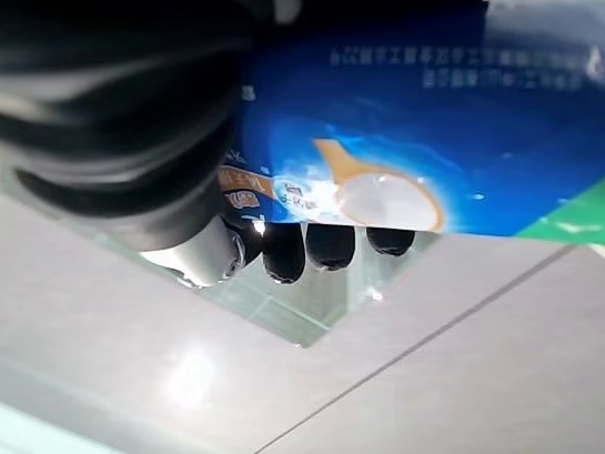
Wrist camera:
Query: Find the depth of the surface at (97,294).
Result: It's about 28.3 inches away.
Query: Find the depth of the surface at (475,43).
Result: It's about 2.4 inches away.
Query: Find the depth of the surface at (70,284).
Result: It's about 28.1 inches away.
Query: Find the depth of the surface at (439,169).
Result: It's about 2.8 inches away.
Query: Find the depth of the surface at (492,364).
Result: It's about 30.7 inches away.
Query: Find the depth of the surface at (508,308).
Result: It's about 27.6 inches away.
